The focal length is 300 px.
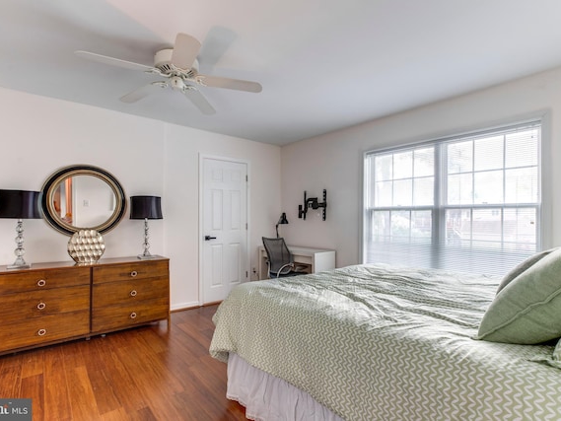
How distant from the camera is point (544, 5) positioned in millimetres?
1738

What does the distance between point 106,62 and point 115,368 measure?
2.26 m

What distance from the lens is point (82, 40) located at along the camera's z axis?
6.66 feet

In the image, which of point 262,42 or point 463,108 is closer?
point 262,42

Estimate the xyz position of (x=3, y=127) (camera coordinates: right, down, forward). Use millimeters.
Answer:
(-2654, -793, 2875)

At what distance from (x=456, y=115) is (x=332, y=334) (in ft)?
8.97

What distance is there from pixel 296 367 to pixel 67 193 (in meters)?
3.05

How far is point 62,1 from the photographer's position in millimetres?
1663

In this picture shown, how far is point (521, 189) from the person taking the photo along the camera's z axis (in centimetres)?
268

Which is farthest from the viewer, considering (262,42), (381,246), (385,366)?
(381,246)

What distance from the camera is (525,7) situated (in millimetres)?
1751

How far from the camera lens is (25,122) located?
2977 mm

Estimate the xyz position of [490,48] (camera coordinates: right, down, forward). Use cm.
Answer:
(151, -117, 218)

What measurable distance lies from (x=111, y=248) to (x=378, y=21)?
133 inches

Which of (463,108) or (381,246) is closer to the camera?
(463,108)

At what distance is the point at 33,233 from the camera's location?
299 centimetres

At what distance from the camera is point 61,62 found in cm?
234

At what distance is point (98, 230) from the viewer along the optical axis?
10.9 ft

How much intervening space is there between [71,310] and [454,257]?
3739 mm

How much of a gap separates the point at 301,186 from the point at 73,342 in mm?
3403

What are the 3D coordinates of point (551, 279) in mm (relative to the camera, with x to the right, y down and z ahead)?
(901, 229, 1007)

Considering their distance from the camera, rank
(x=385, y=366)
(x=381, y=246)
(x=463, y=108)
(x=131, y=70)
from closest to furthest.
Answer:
(x=385, y=366) → (x=131, y=70) → (x=463, y=108) → (x=381, y=246)

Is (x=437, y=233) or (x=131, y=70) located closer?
(x=131, y=70)
